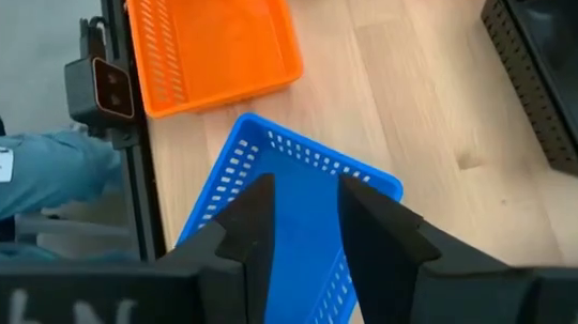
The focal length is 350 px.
in-plane offset from the tool axis to the blue basket at (x=312, y=296): 1.7 centimeters right; 14.9 centimeters down
the orange basket at (x=216, y=50) offset from fingertips: 6.2 centimeters left; 1.7 centimeters up; 21.1 centimeters forward
remaining end effector advance to the blue basket at (x=312, y=296): 10.3 centimeters
